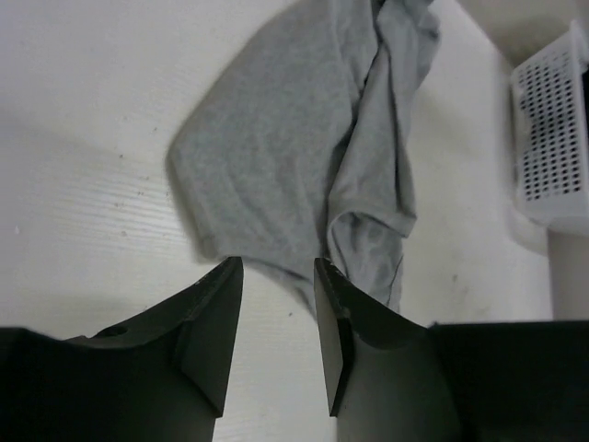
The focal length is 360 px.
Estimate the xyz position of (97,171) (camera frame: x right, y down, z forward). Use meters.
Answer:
(-0.108, -0.031, 0.201)

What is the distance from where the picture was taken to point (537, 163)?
582 millimetres

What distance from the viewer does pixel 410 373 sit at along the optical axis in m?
0.042

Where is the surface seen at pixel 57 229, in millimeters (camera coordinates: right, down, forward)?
(-121, 2, 187)

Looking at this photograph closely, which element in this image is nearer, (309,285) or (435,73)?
(309,285)

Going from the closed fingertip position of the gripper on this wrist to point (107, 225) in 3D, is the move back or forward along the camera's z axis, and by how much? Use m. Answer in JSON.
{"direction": "forward", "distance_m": 0.052}

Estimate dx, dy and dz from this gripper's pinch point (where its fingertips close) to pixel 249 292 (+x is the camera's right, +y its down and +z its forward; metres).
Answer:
(-0.022, 0.030, 0.106)

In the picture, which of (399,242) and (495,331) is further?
(399,242)

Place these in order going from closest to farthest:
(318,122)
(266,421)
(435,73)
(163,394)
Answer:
(163,394) < (266,421) < (318,122) < (435,73)

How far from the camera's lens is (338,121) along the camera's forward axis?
334mm

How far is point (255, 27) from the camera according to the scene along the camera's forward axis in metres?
0.286

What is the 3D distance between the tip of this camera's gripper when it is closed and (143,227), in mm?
105

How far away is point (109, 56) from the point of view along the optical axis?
212 millimetres

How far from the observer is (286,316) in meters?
0.273

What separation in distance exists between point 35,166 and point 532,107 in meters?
0.714

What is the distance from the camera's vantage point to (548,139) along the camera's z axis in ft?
1.875

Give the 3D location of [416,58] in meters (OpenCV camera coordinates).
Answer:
(0.159, -0.207, 0.440)

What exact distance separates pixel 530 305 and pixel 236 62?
61.2 cm

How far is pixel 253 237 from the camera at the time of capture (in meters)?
0.261

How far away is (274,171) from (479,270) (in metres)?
0.363

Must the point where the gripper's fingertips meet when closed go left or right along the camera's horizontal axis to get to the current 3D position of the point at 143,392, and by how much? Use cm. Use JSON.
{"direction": "left", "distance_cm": 1.8}

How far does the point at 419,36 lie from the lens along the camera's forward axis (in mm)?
453

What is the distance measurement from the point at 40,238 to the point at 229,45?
186 millimetres

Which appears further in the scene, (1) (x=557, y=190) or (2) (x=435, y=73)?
(1) (x=557, y=190)

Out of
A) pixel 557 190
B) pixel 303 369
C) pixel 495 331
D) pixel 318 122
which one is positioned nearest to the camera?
pixel 495 331

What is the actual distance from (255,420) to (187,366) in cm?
20.2

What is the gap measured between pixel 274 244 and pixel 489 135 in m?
0.468
